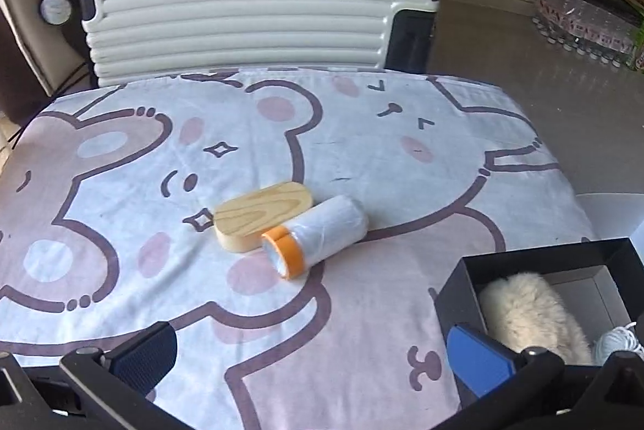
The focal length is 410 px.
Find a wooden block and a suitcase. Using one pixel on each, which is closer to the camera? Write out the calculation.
Wooden block: pixel (261, 214), depth ~ 36.1 cm
Suitcase: pixel (253, 5), depth ~ 46.2 cm
Depths: 36.1 < 46.2
Answer: wooden block
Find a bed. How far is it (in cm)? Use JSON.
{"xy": [368, 159], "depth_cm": 44.3}
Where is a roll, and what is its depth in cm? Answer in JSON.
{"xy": [319, 234], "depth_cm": 33.1}
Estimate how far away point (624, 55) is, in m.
1.099
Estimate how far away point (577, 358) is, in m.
0.235
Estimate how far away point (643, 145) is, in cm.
84.2
